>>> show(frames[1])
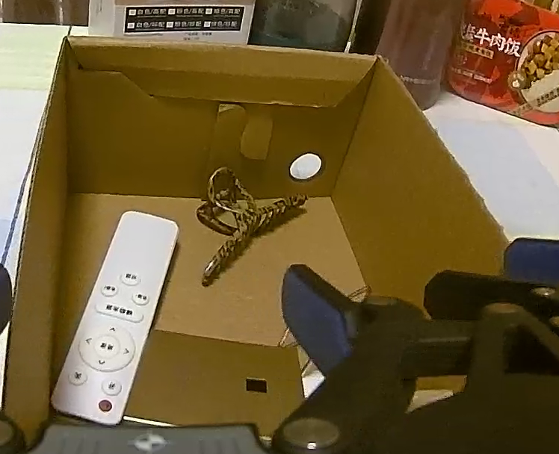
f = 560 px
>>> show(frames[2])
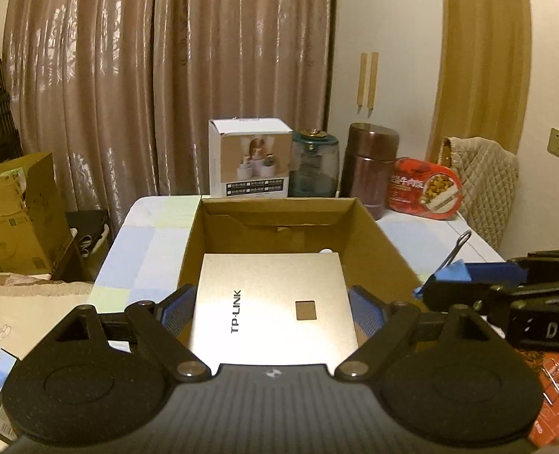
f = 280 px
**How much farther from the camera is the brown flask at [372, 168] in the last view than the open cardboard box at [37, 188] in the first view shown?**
30.3 centimetres.

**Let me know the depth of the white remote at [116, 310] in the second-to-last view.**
31.0 centimetres.

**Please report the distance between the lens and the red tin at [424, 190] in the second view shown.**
59.2 centimetres.

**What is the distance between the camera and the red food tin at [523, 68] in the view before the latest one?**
60.0 centimetres.

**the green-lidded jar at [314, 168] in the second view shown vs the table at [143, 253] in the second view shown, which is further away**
The green-lidded jar.

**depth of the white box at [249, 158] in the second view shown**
47.0 centimetres.

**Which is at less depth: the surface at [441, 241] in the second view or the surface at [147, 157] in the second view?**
The surface at [441, 241] in the second view.

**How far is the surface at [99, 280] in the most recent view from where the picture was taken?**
36.6 centimetres.

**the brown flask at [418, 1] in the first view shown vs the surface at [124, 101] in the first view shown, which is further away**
The brown flask at [418, 1] in the first view shown.

